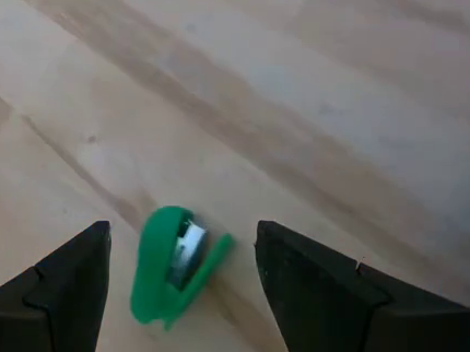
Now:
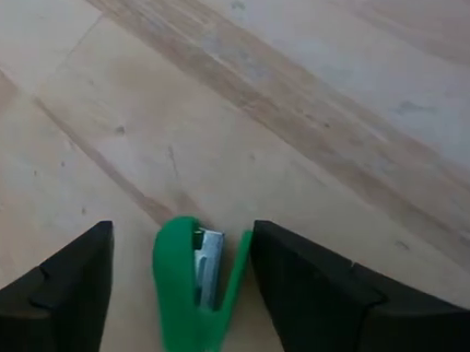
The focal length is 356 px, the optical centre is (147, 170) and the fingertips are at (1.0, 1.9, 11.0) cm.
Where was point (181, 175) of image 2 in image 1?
[143, 176]
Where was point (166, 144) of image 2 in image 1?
[130, 150]
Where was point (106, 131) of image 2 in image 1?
[81, 141]
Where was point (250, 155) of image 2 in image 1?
[200, 157]
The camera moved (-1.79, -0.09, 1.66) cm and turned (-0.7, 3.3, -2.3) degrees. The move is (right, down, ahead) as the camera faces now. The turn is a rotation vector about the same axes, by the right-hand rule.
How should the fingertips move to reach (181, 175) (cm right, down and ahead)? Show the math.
Match in image 1: (143, 176)
Lens distortion: small
Corrected for the turn = (143, 176) rotated by (0.7, -3.3, 2.3) degrees = (122, 171)
Shift in x = 122 - 181 = -59 px
Pixels from centre = 122 - 147 = -25 px
Depth = (focal length * move right - pixels from centre * move ahead) / shift = (356 * (-1.79) - (-25) * 1.66) / (-59) = (-637.24 - (-41.5)) / (-59) = -595.74 / (-59) = 10.1 cm
Right of the camera = (x - centre x) * depth / focal length = (181 - 147) * 10.1 / 356 = 1.0 cm
Down from the camera = (y - centre y) * depth / focal length = (175 - 170) * 10.1 / 356 = 0.1 cm
Offset = (right, down, depth) - fingertips = (1.0, 0.1, 10.1) - (1.0, 1.9, 11.0) = (0.0, -1.8, -0.9) cm
If I closed now, would that point be between the fingertips? no
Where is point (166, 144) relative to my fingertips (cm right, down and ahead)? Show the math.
Match in image 1: (130, 150)
Lens distortion: small
Corrected for the turn = (130, 150) rotated by (0.7, -3.3, 2.3) degrees = (110, 144)
Shift in x = 110 - 166 = -56 px
Pixels from centre = 110 - 147 = -37 px
Depth = (focal length * move right - pixels from centre * move ahead) / shift = (356 * (-1.79) - (-37) * 1.66) / (-56) = (-637.24 - (-61.42)) / (-56) = -575.82 / (-56) = 10.3 cm
Right of the camera = (x - centre x) * depth / focal length = (166 - 147) * 10.3 / 356 = 0.5 cm
Down from the camera = (y - centre y) * depth / focal length = (144 - 170) * 10.3 / 356 = -0.8 cm
Offset = (right, down, depth) - fingertips = (0.5, -0.8, 10.3) - (1.0, 1.9, 11.0) = (-0.5, -2.7, -0.7) cm
If I closed now, would that point be between the fingertips? no
